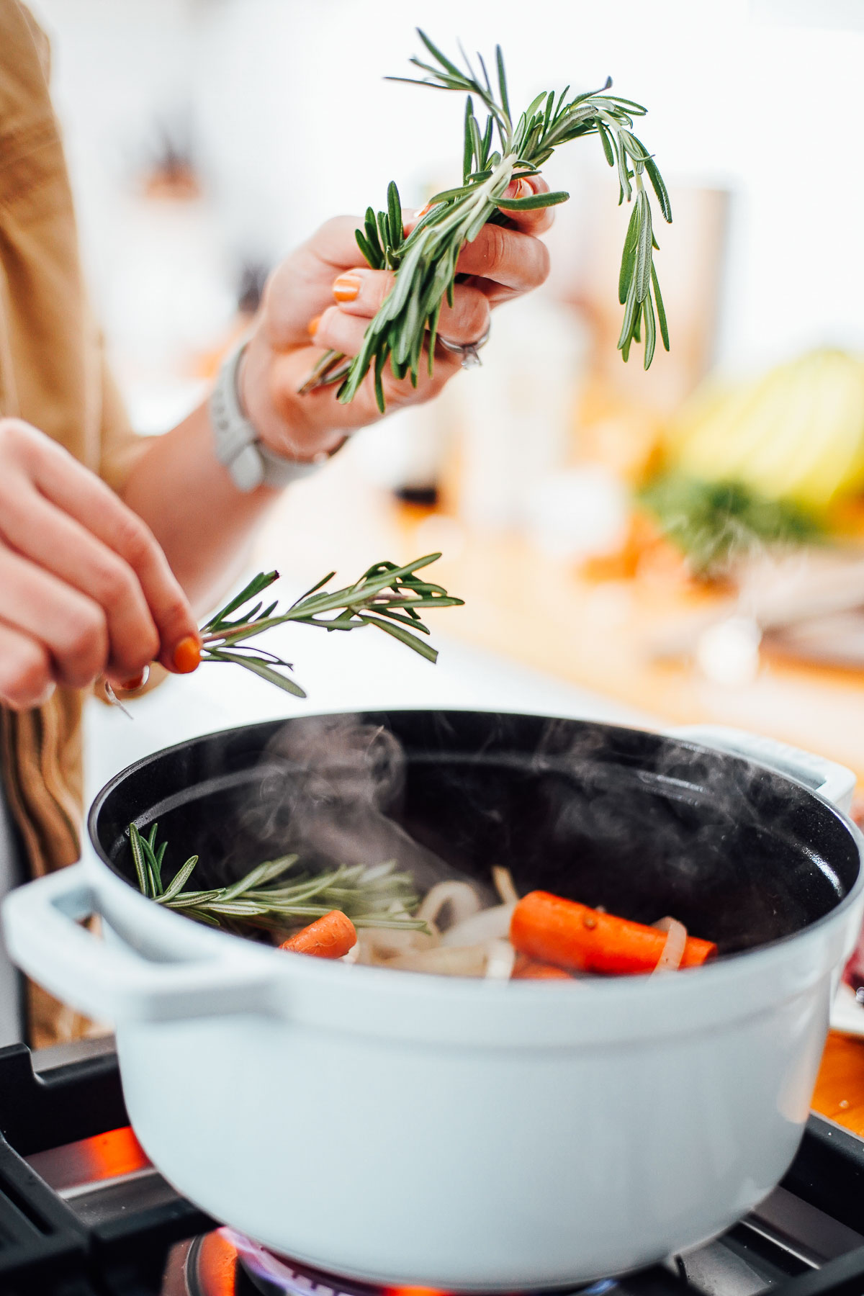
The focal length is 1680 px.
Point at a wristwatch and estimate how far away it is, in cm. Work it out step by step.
Location: (246, 437)
Endpoints: (219, 369), (275, 487)
Apparent span = √((275 − 219)² + (487 − 369)²) = 131 px
Actual span ≈ 6.2 cm
Depth = focal length × actual span ÷ apparent span = 1680 × 6.2 ÷ 131 = 79.5 cm
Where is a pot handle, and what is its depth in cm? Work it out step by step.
Location: (777, 759)
Endpoints: (669, 730), (854, 788)
Apparent span = √((854 − 669)² + (788 − 730)²) = 194 px
Actual span ≈ 7.0 cm
Depth = focal length × actual span ÷ apparent span = 1680 × 7.0 ÷ 194 = 60.6 cm
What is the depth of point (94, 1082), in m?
0.580
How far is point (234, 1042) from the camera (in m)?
0.456
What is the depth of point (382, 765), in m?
0.631
